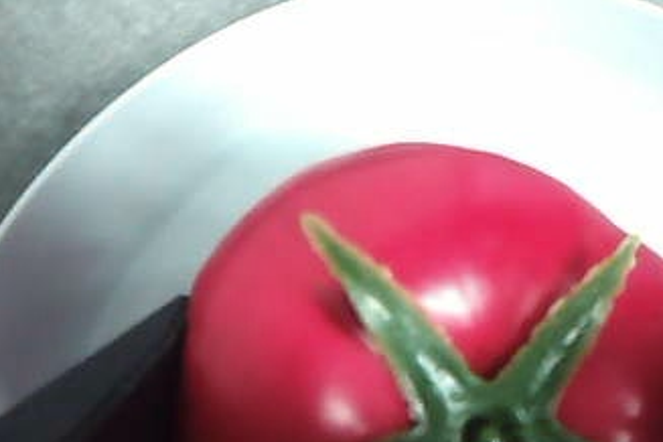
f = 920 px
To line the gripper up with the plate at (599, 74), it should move 30 millimetres right and 6 millimetres up.
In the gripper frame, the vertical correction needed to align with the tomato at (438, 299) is 6 millimetres up.
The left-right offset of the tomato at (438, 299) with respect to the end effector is 3 millimetres left.
